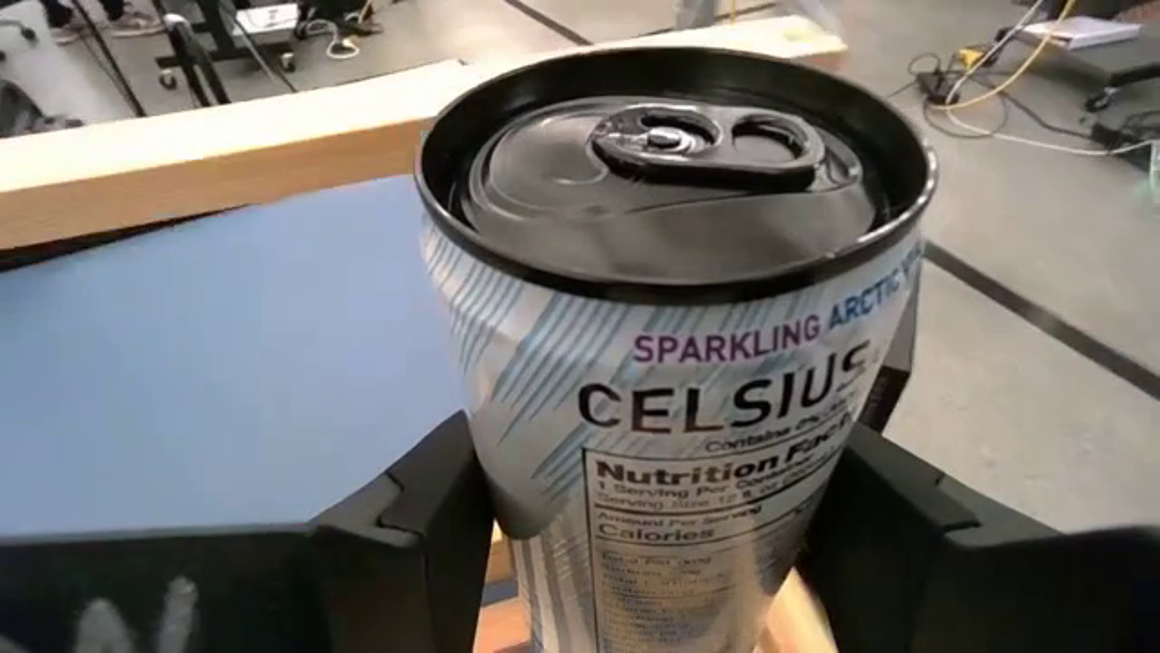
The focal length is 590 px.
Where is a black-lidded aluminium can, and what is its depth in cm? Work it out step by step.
Position in the image: (675, 191)
Opposite edges: (454, 350), (885, 350)
Apparent size = 885 - 454 = 431 px
Real size: about 5.3 cm
Depth = focal length * real size / apparent size = 590 * 5.3 / 431 = 7.3 cm
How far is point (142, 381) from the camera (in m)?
0.28
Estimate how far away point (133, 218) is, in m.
0.09
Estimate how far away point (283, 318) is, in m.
0.31
